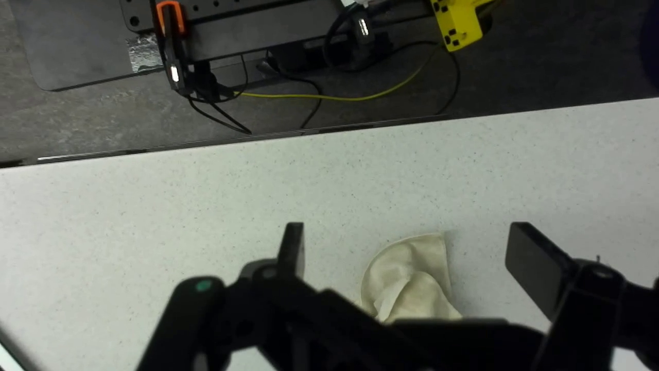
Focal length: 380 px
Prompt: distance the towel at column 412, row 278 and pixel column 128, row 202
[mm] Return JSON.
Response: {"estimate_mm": 367}

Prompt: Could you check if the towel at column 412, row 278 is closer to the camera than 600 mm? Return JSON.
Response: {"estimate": true}

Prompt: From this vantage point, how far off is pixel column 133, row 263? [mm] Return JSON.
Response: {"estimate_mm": 500}

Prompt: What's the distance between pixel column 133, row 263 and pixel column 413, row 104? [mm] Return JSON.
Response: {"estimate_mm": 1062}

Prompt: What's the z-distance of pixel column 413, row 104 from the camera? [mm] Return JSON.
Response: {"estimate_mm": 1321}

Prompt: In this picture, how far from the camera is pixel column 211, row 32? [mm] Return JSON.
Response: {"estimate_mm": 457}

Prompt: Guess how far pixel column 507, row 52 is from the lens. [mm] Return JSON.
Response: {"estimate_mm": 1278}

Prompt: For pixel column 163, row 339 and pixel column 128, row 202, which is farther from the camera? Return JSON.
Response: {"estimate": "pixel column 128, row 202"}

